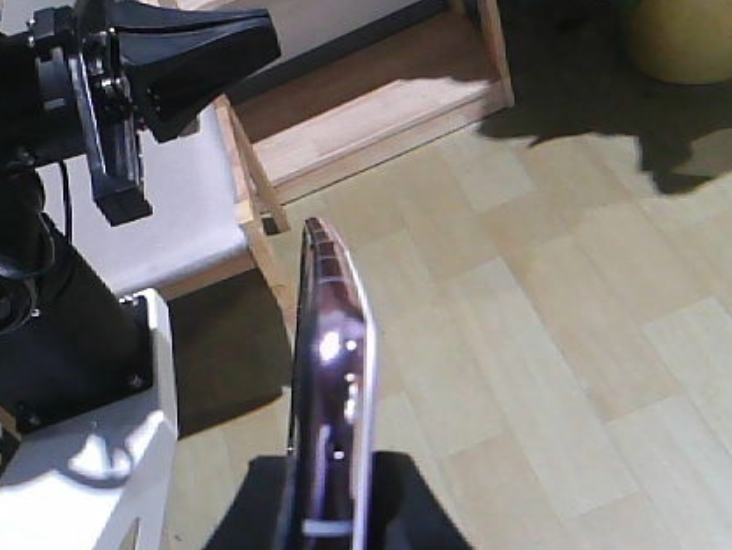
distance camera pixel (139, 229)
=> Looks like 126.3 cm.
Camera-to-pixel (28, 350) range?
=> The camera is 51.1 cm from pixel (28, 350).
Depth estimate for pixel (23, 318), please.
=> I'd say 46.8 cm.
Judge whether pixel (316, 94) lies more than 280 cm away from the camera. (Y/N)
=> N.
